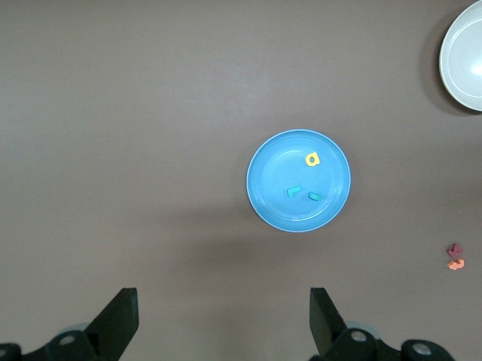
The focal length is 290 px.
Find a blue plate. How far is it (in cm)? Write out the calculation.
Location: (297, 193)
Opposite edges: (246, 180), (350, 180)
Apparent size = 350 - 246 = 104 px
True size ≈ 19.8 cm
Depth = focal length * true size / apparent size = 290 * 19.8 / 104 = 55.2 cm
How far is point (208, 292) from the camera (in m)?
0.611
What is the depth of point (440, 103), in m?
0.556
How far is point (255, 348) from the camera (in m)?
0.631
